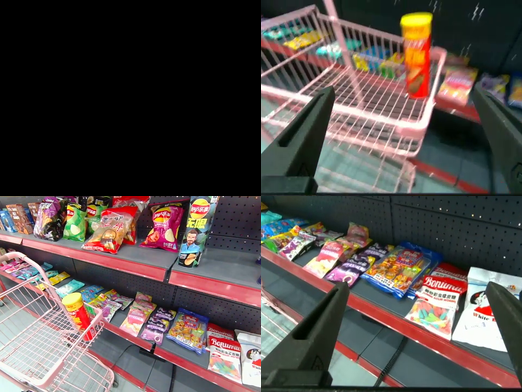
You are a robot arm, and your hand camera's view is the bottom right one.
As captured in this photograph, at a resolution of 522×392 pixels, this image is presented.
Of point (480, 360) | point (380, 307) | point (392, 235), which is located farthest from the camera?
point (392, 235)

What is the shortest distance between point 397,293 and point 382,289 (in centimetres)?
4.8

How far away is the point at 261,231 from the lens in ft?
2.742

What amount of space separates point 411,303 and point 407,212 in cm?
32.2

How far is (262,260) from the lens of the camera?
1.463 metres

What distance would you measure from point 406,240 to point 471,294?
344 millimetres

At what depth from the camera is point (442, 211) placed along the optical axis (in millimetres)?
533

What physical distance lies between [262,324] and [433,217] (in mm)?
1180

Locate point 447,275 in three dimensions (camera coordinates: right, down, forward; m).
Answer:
(0.179, -0.059, 0.558)

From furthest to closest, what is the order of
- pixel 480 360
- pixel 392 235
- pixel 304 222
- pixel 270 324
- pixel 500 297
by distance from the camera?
1. pixel 270 324
2. pixel 304 222
3. pixel 392 235
4. pixel 480 360
5. pixel 500 297

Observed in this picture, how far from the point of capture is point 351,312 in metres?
1.018

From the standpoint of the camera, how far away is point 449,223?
1.782 feet

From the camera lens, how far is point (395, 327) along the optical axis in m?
0.492

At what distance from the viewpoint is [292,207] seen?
1.010 m

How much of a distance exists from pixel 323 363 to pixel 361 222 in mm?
767

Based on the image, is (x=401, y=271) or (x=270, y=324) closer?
(x=401, y=271)

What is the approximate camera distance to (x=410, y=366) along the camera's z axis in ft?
2.589

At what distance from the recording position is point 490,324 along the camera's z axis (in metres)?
0.408

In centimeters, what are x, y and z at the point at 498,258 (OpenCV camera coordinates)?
(32.7, -10.9, 52.3)

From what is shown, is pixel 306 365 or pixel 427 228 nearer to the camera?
pixel 306 365

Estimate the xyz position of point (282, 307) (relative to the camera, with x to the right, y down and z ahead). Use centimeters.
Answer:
(-66.9, 8.3, 115.0)

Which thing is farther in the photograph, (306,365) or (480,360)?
(480,360)

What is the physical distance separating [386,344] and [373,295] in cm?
40.6
